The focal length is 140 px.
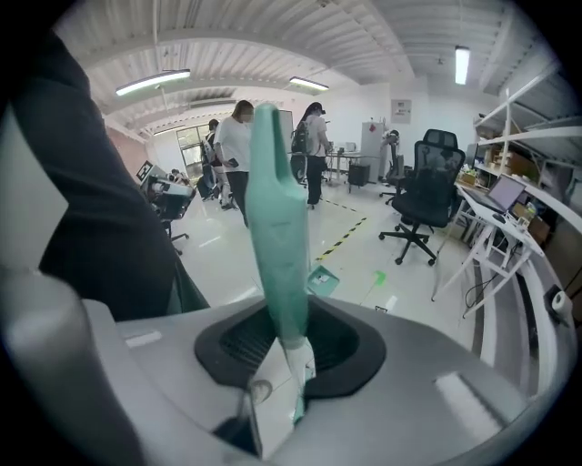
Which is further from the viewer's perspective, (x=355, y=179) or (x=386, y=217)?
(x=355, y=179)

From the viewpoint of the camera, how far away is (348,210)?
6.845 feet

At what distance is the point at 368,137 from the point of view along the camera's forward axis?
9.095 feet

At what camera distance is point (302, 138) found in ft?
5.55

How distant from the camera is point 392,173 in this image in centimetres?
196.4

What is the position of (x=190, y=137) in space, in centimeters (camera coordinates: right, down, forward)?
(-344.0, -312.3, 341.8)

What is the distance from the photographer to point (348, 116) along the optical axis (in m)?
3.05

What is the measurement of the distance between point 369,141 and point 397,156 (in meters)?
1.48

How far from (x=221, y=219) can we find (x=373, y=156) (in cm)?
377.7

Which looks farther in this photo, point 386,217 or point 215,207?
point 215,207

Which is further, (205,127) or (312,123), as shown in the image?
(205,127)

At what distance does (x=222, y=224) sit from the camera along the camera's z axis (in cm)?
207.7

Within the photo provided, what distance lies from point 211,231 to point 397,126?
4.63 m

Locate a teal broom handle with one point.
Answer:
(277, 219)

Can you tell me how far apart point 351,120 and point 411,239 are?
3.76m

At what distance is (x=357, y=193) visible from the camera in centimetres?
271.8

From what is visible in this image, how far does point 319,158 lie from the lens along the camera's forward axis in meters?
1.89

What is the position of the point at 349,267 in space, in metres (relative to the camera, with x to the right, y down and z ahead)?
(0.515, 0.329, 1.176)
